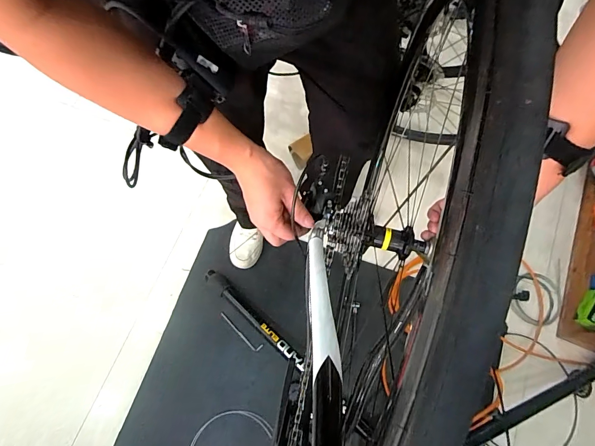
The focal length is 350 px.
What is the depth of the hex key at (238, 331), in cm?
113.0
